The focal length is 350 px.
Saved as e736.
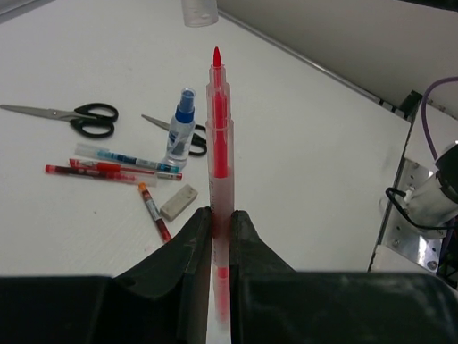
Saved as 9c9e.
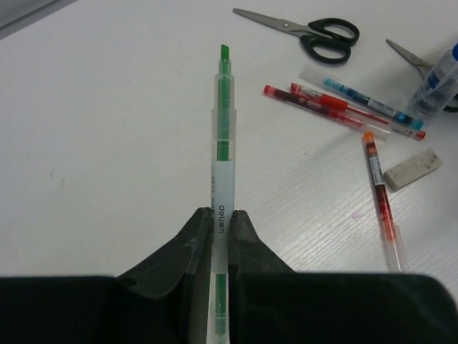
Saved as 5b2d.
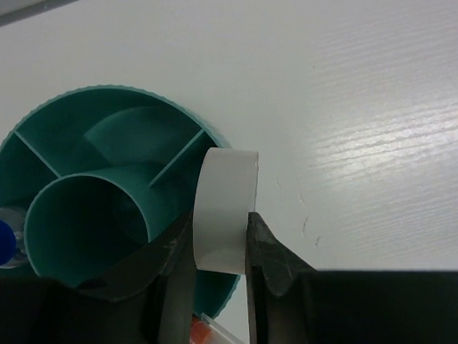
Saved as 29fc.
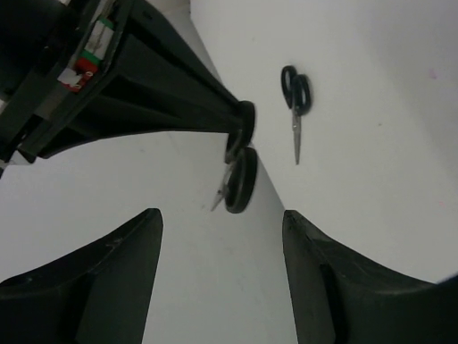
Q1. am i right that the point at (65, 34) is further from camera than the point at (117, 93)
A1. Nope

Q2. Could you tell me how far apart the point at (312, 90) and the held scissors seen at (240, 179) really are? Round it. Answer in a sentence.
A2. The segment joining the point at (312, 90) and the held scissors seen at (240, 179) has a length of 0.28 m.

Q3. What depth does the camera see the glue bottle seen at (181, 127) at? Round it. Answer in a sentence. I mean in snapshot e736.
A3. Seen from the camera, the glue bottle seen at (181, 127) lies at a depth of 0.43 m.

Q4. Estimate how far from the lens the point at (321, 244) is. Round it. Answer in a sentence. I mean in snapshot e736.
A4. The distance from the camera to the point at (321, 244) is 0.48 m.

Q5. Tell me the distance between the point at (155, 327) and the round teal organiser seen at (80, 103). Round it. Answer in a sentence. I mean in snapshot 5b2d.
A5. The actual distance between the point at (155, 327) and the round teal organiser seen at (80, 103) is close to 0.16 m.

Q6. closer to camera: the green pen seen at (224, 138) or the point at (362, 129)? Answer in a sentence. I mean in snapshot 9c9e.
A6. The green pen seen at (224, 138) and the point at (362, 129) differ in depth, and the closer of them is the green pen seen at (224, 138).

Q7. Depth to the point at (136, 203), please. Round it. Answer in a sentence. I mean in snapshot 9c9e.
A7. The distance from the camera to the point at (136, 203) comes out to 0.35 m.

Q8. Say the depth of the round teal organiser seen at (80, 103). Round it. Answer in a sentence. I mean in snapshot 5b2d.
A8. The range from the camera to the round teal organiser seen at (80, 103) is 0.20 m.

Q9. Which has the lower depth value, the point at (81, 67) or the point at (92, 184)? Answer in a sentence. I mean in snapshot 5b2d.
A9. Of the point at (81, 67) and the point at (92, 184), the shallower in depth is the point at (92, 184).

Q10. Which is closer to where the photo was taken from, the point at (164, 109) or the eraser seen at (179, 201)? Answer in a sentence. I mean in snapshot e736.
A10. Depth-wise, of the point at (164, 109) and the eraser seen at (179, 201), the nearer is the eraser seen at (179, 201).

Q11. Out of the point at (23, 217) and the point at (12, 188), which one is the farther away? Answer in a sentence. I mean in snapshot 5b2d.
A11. Given the point at (23, 217) and the point at (12, 188), the farther one from the lens is the point at (12, 188).

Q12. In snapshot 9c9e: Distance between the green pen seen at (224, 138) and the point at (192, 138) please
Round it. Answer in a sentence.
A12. Measured in 3D, the distance from the green pen seen at (224, 138) to the point at (192, 138) is 0.24 m.

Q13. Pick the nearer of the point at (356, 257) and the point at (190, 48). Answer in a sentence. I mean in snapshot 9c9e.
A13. Of the point at (356, 257) and the point at (190, 48), the camera is closer to the point at (356, 257).

